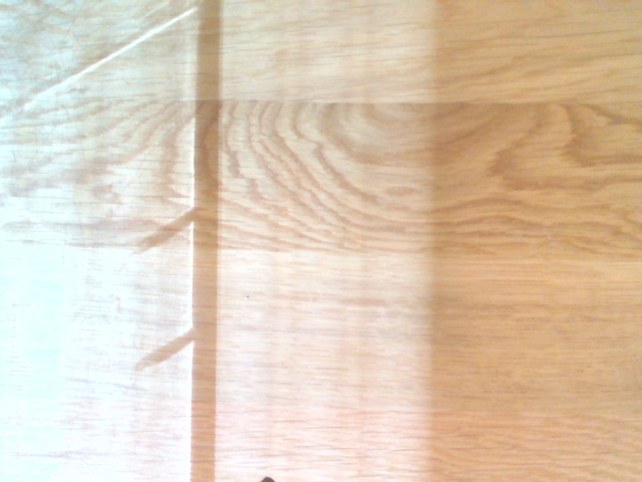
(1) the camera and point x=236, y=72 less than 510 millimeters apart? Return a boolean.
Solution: True
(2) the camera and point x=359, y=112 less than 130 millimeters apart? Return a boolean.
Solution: False
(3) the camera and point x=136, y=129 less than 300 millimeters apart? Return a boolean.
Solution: True
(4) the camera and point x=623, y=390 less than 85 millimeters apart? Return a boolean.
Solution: False
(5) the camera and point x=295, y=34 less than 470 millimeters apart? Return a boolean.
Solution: True
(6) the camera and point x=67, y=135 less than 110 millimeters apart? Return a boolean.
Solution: False
